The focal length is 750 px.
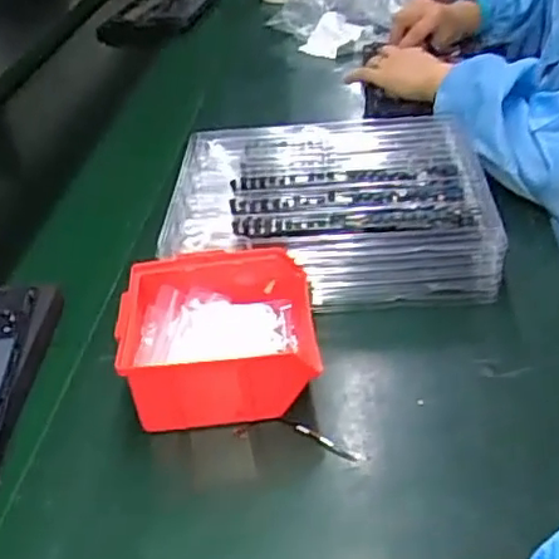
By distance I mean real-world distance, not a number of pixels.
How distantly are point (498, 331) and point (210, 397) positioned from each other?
23.6 centimetres

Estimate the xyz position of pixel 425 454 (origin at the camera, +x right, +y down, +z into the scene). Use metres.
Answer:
(0.095, 0.114, 0.483)

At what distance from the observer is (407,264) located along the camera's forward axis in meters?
0.59

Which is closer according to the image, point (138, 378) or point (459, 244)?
point (138, 378)

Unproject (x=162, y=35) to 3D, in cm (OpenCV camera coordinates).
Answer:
(-18.9, -39.4, 122.7)

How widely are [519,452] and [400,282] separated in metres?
0.17

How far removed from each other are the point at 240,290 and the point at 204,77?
59.7cm

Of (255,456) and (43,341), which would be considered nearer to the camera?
(255,456)

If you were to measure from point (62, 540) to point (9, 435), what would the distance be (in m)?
0.10

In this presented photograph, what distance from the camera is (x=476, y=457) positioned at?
479mm

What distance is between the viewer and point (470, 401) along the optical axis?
1.690 ft

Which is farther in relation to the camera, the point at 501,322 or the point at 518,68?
the point at 518,68

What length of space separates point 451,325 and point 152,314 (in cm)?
23.5

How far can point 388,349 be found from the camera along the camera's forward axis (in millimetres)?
586

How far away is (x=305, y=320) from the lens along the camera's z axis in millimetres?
577

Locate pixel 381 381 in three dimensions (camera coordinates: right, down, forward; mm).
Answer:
(75, 75, 550)

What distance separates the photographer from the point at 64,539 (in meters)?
0.46

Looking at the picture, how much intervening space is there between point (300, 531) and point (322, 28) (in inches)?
32.79

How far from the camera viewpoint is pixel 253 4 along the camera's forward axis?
1.24m

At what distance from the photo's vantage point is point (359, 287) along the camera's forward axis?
1.978 ft

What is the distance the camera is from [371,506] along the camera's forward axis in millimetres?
455

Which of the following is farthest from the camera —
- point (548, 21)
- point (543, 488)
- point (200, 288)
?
point (548, 21)

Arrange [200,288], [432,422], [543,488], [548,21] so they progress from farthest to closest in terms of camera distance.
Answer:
1. [548,21]
2. [200,288]
3. [432,422]
4. [543,488]
